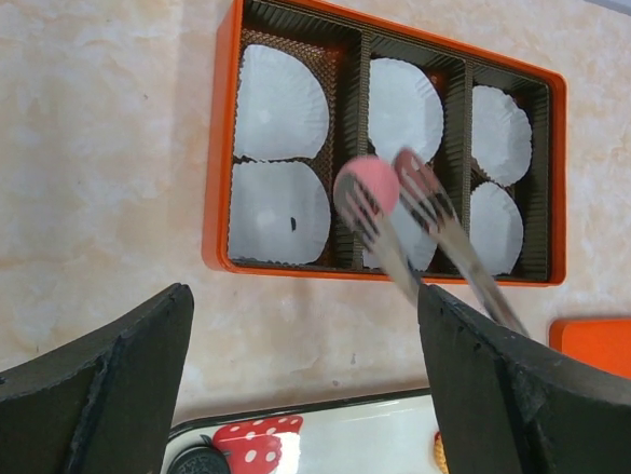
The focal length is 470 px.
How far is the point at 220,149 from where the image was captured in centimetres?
31.5

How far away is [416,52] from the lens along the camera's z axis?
0.40 metres

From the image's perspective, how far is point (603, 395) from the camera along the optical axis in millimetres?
69

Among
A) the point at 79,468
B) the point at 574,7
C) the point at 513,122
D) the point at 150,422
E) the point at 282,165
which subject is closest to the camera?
the point at 79,468

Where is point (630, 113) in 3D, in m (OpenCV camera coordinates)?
(0.388, -0.152, 0.578)

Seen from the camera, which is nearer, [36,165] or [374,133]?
[36,165]

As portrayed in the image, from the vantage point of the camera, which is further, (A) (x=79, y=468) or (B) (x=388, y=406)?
(B) (x=388, y=406)

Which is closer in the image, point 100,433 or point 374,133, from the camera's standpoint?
point 100,433

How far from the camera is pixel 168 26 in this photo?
346 mm

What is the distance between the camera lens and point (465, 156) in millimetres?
403

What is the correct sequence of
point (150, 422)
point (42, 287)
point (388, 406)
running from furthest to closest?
point (388, 406) > point (42, 287) > point (150, 422)

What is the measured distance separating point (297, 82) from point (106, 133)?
0.15 metres

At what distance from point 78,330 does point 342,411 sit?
0.22 meters

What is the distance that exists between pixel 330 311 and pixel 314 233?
0.224 feet

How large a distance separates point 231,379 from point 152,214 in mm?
138

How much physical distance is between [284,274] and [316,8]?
0.657ft

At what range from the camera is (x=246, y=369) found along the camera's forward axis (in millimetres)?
360

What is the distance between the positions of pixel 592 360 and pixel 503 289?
0.15 m

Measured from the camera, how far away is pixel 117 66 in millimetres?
329

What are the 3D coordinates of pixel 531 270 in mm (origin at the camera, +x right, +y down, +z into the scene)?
(207, 32, 453)

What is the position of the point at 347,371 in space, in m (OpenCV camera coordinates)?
(0.027, 0.114, 0.397)

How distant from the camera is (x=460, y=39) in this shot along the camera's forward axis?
0.47 metres

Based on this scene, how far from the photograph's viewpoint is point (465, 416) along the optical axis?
10.4 cm
